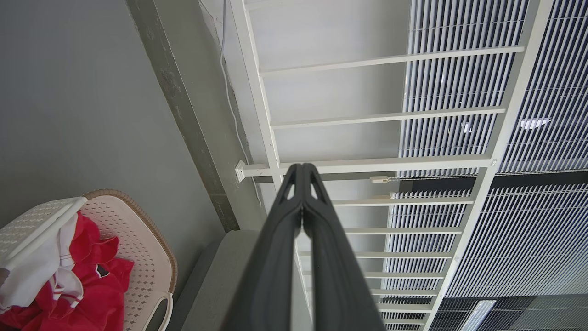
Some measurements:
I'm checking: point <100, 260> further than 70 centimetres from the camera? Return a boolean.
False

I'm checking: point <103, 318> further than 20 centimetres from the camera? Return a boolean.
True

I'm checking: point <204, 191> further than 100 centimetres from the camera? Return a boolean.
False

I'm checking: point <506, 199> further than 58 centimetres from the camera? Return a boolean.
True

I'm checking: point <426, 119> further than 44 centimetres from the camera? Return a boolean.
True

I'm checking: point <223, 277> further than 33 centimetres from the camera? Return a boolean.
True

